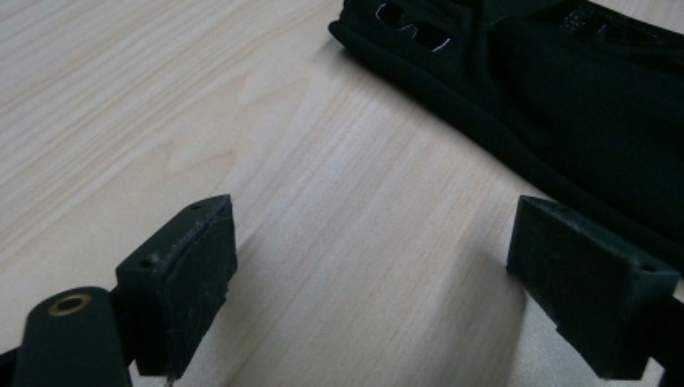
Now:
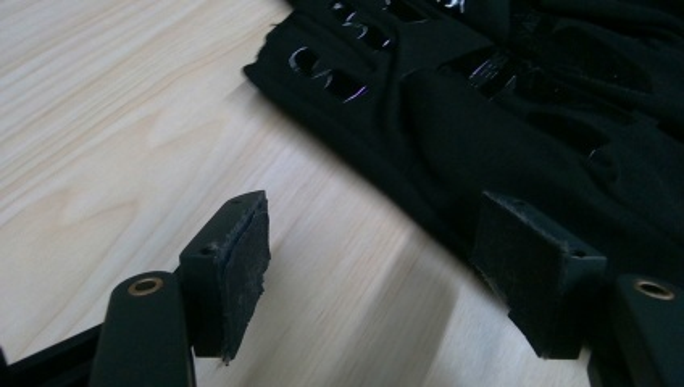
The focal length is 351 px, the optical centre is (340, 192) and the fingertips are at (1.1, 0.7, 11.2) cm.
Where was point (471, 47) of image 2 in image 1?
[555, 1]
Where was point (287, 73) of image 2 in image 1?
[373, 27]
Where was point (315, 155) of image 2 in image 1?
[402, 106]
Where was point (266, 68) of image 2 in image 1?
[351, 24]
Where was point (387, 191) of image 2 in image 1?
[478, 140]
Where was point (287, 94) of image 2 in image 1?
[372, 49]
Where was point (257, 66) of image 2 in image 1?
[342, 23]
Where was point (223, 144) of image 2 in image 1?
[310, 100]
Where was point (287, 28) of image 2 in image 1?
out of view
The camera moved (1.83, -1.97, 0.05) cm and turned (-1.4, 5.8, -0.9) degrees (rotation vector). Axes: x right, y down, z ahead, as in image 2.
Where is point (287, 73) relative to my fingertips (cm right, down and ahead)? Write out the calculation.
Same point in image 1: (373, 27)
Lens distortion: small
Without the rotation = (373, 27) rotated by (1.4, -5.8, 0.9) degrees = (340, 17)
Shift in y = 17 − 73 = -56 px
Pixels from centre = 17 − 192 = -175 px
Depth = (focal length × move down − pixels from centre × move ahead) ÷ shift = (351 × (-1.97) − (-175) × 0.05) ÷ (-56) = (-691.47 − (-8.75)) ÷ (-56) = -682.72 ÷ (-56) = 12.2 cm
Right of the camera = (x − centre x) × depth ÷ focal length = (287 − 340) × 12.2 ÷ 351 = -1.8 cm
Down from the camera = (y − centre y) × depth ÷ focal length = (73 − 192) × 12.2 ÷ 351 = -4.1 cm
From the fingertips = (right, down, depth) − fingertips = (-1.8, -4.1, 12.2) − (1.1, 0.7, 11.2) = (-2.9, -4.8, 1.0) cm
Between the fingers? no
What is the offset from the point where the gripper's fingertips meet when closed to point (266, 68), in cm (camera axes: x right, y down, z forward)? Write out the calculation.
Same point in image 1: (351, 24)
Lens distortion: small
Without the rotation = (351, 24) rotated by (1.4, -5.8, 0.9) degrees = (318, 13)
Shift in y = 13 − 68 = -55 px
Pixels from centre = 13 − 192 = -179 px
Depth = (focal length × move down − pixels from centre × move ahead) ÷ shift = (351 × (-1.97) − (-179) × 0.05) ÷ (-55) = (-691.47 − (-8.95)) ÷ (-55) = -682.52 ÷ (-55) = 12.4 cm
Right of the camera = (x − centre x) × depth ÷ focal length = (266 − 340) × 12.4 ÷ 351 = -2.6 cm
Down from the camera = (y − centre y) × depth ÷ focal length = (68 − 192) × 12.4 ÷ 351 = -4.4 cm
From the fingertips = (right, down, depth) − fingertips = (-2.6, -4.4, 12.4) − (1.1, 0.7, 11.2) = (-3.7, -5.1, 1.2) cm
Between the fingers? no
